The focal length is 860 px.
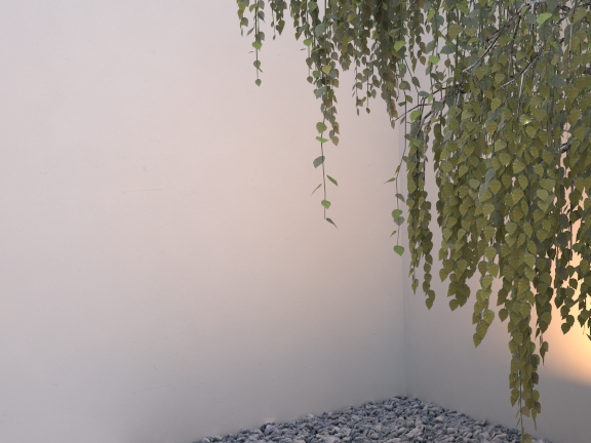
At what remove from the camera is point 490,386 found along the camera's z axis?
12.9 ft

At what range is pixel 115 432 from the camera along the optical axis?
391cm

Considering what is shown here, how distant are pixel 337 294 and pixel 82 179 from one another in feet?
4.39

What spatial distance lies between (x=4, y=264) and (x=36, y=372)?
0.47 metres

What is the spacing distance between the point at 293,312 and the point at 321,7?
1.50 m

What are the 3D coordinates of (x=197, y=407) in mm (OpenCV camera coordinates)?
(-424, 856, 4069)

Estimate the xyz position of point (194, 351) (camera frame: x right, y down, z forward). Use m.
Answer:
(-0.44, 0.59, 4.06)

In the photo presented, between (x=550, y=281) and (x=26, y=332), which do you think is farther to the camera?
(x=26, y=332)

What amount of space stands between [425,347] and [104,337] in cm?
156

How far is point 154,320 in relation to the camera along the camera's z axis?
3.98m

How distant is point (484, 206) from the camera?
1.31 metres

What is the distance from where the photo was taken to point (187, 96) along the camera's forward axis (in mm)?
4028

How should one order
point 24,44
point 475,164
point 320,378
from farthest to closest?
1. point 320,378
2. point 24,44
3. point 475,164

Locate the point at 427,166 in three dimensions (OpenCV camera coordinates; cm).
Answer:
(65, -28, 431)

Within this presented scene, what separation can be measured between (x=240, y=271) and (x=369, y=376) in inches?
36.4

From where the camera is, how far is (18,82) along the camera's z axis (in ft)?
12.2

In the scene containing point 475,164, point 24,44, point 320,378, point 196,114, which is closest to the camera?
point 475,164

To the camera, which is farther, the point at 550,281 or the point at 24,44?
the point at 24,44

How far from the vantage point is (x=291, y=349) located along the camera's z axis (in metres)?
4.27

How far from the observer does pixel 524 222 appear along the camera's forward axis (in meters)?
1.26

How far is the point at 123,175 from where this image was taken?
3.91 metres

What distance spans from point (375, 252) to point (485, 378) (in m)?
0.92

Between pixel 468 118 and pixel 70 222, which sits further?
pixel 70 222
